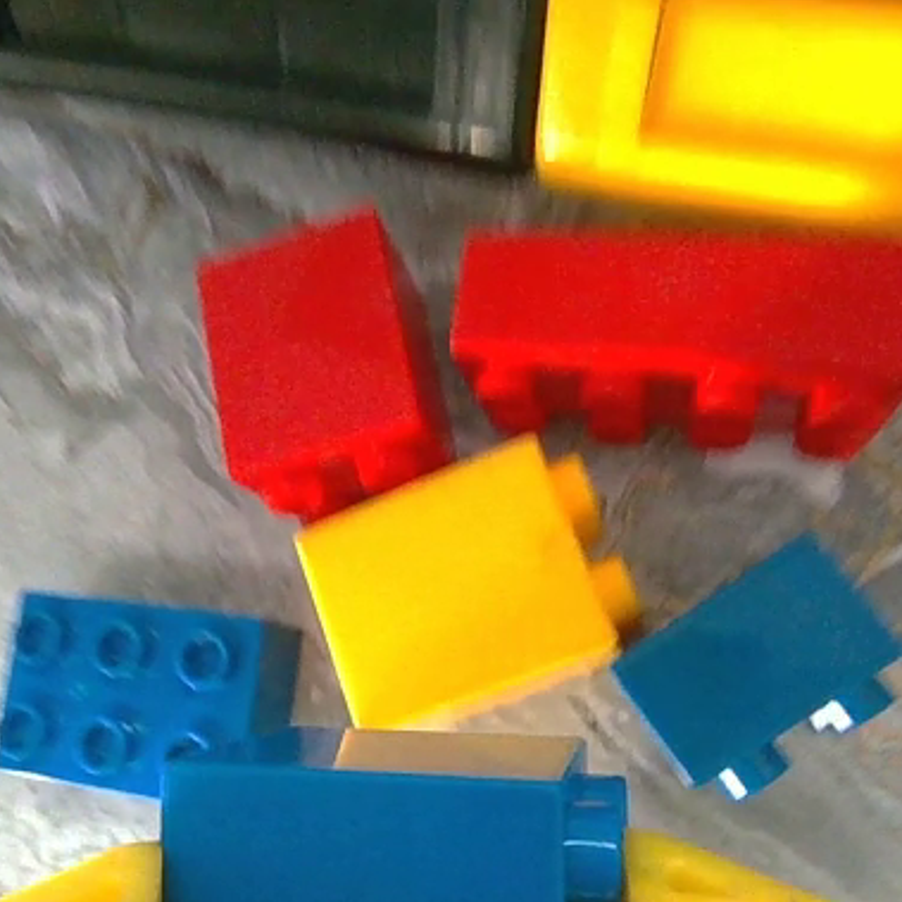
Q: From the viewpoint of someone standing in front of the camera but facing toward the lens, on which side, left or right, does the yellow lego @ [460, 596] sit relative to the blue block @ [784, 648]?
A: right
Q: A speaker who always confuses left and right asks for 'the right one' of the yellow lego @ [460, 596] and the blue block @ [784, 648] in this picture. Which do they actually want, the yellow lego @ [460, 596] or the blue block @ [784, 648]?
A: the yellow lego
